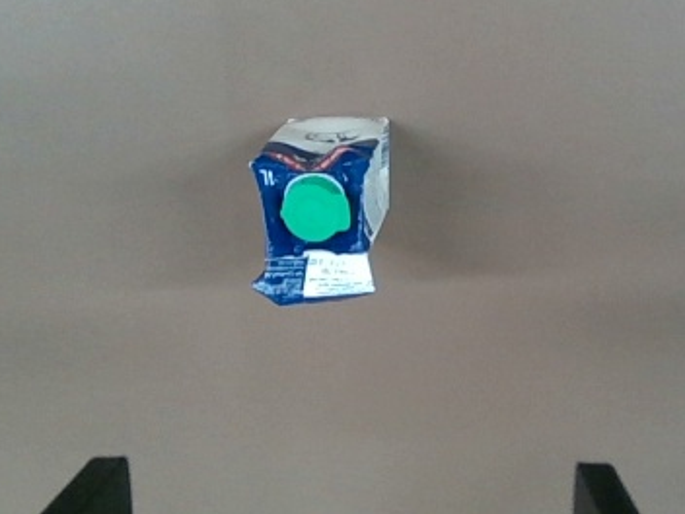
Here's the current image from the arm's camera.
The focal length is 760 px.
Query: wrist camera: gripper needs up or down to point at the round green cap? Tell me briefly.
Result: Up, toward the round green cap.
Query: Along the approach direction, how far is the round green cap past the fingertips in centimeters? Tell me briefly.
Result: Looks like 21.4 centimetres.
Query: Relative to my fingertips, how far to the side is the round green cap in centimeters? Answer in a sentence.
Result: I'd say 3.3 centimetres left.
